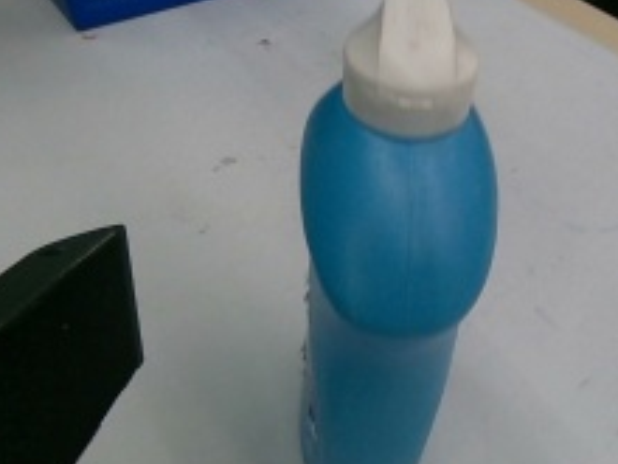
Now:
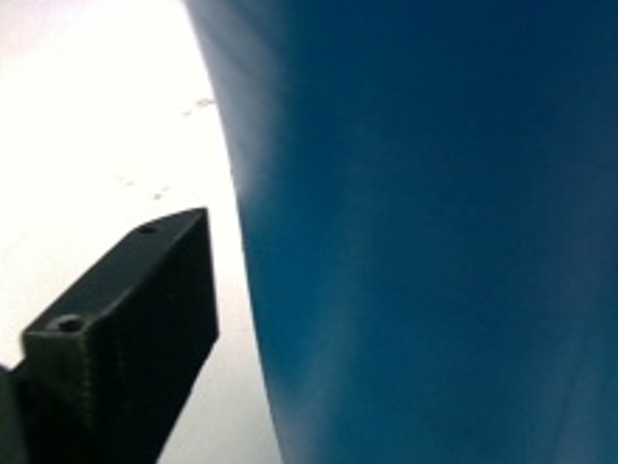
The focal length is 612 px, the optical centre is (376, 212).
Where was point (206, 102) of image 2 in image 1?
[230, 160]
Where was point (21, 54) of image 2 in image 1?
[88, 101]
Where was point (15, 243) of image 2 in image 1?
hidden
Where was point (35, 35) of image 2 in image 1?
[96, 83]
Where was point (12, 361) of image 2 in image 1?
hidden
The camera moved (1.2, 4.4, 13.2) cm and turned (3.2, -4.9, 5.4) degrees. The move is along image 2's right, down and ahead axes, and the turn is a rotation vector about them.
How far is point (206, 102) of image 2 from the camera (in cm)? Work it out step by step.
Same point in image 1: (230, 160)
Lens distortion: small
Corrected for the turn = (230, 160) rotated by (-3.2, 4.9, -5.4) degrees = (282, 206)
Disparity in y = 206 - 102 = 104 px
Pixels from centre = 206 - 212 = -6 px
Depth = (focal length × move down - pixels from centre × move ahead) / disparity = (612 × 4.4 - (-6) × 13.2) / 104 = (2692.8 - (-79.2)) / 104 = 2772 / 104 = 26.7 cm
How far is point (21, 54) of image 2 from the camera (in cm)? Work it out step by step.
Same point in image 1: (88, 101)
Lens distortion: small
Corrected for the turn = (88, 101) rotated by (-3.2, 4.9, -5.4) degrees = (144, 163)
Disparity in x = 144 - 21 = 123 px
Pixels from centre = 144 - 376 = -232 px
Depth = (focal length × move right - pixels from centre × move ahead) / disparity = (612 × 1.2 - (-232) × 13.2) / 123 = (734.4 - (-3062.4)) / 123 = 3796.8 / 123 = 30.9 cm
